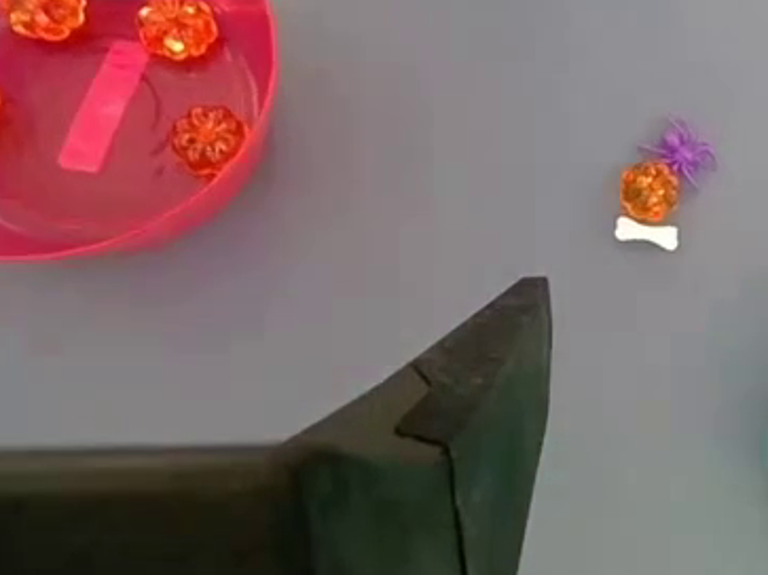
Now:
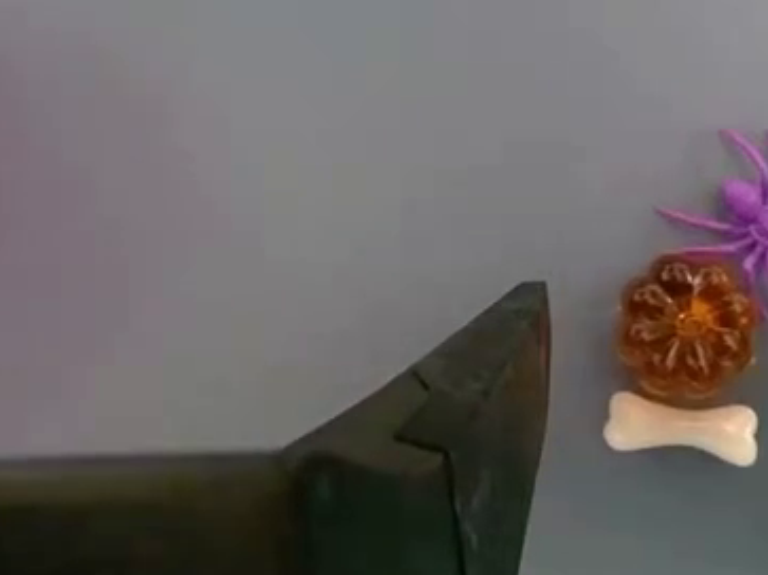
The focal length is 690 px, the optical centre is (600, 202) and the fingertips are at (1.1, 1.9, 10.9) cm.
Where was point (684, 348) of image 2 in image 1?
[650, 196]
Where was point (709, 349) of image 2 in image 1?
[658, 200]
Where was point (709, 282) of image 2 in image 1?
[660, 171]
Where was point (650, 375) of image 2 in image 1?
[633, 208]
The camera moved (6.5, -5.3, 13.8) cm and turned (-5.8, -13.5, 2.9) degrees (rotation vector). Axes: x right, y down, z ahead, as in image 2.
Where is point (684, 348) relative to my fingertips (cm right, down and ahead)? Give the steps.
Same point in image 1: (650, 196)
Lens distortion: small
Without the rotation = (650, 196) rotated by (5.8, 13.5, -2.9) degrees = (818, 117)
Parallax in y = 117 - 348 = -231 px
Pixels from centre = 117 - 202 = -85 px
Depth = (focal length * move down - pixels from centre * move ahead) / parallax = (690 * (-5.3) - (-85) * 13.8) / (-231) = (-3657 - (-1173)) / (-231) = -2484 / (-231) = 10.8 cm
Right of the camera = (x - centre x) * depth / focal length = (684 - 600) * 10.8 / 690 = 1.3 cm
Down from the camera = (y - centre y) * depth / focal length = (348 - 202) * 10.8 / 690 = 2.3 cm
Offset = (right, down, depth) - fingertips = (1.3, 2.3, 10.8) - (1.1, 1.9, 10.9) = (0.2, 0.4, -0.1) cm
Would the fingertips close on that exact spot? yes
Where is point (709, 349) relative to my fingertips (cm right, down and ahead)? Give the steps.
Same point in image 1: (658, 200)
Lens distortion: small
Without the rotation = (658, 200) rotated by (5.8, 13.5, -2.9) degrees = (827, 120)
Parallax in y = 120 - 349 = -229 px
Pixels from centre = 120 - 202 = -82 px
Depth = (focal length * move down - pixels from centre * move ahead) / parallax = (690 * (-5.3) - (-82) * 13.8) / (-229) = (-3657 - (-1131.6)) / (-229) = -2525.4 / (-229) = 11.0 cm
Right of the camera = (x - centre x) * depth / focal length = (709 - 600) * 11.0 / 690 = 1.7 cm
Down from the camera = (y - centre y) * depth / focal length = (349 - 202) * 11.0 / 690 = 2.3 cm
Offset = (right, down, depth) - fingertips = (1.7, 2.3, 11.0) - (1.1, 1.9, 10.9) = (0.6, 0.4, 0.1) cm
Would the fingertips close on that exact spot? yes
